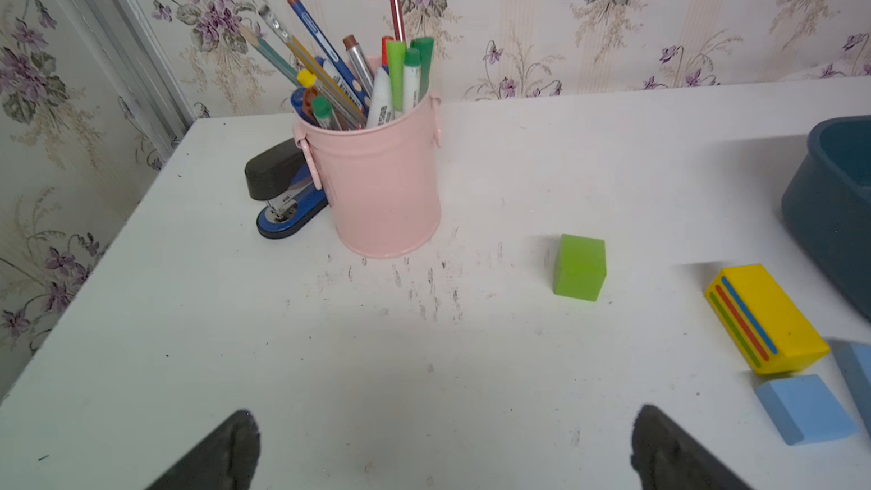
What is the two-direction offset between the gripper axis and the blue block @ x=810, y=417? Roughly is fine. Aligning the claw with the blue block @ x=810, y=417 in the gripper's own frame takes 0.19 meters right and 0.09 meters down.
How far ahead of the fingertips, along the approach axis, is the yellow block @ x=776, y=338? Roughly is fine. Along the gripper's pointing direction, the yellow block @ x=776, y=338 lies ahead of the fingertips by 0.10 meters.
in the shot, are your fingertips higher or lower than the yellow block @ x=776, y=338 The fingertips are lower in the shot.
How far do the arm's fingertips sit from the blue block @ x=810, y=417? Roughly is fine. The gap between the jaw tips and the blue block @ x=810, y=417 is about 0.22 meters.
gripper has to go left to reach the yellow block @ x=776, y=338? No.
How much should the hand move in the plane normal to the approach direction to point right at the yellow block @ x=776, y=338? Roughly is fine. Aligning the claw with the yellow block @ x=776, y=338 in the end effector's frame takes 0.19 meters right and 0.07 meters down.
